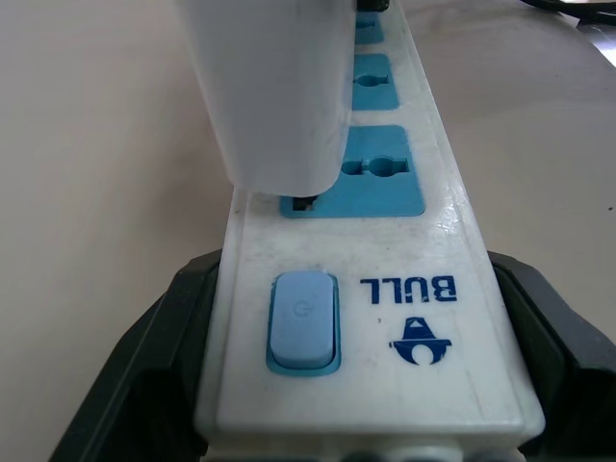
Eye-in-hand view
Not the length, the width: how wide is the pale blue switch? (in millimetres) A rough figure will do. Spell it out.
Answer:
eleven millimetres
Tell me the distance from the viewpoint to the pale blue switch. (in millimetres) A rough figure will do. Spell it out.
Answer:
sixty-seven millimetres
how long the pale blue switch in real life
(in millimetres) A rough figure will do. Spell it out.
Answer:
seventeen millimetres
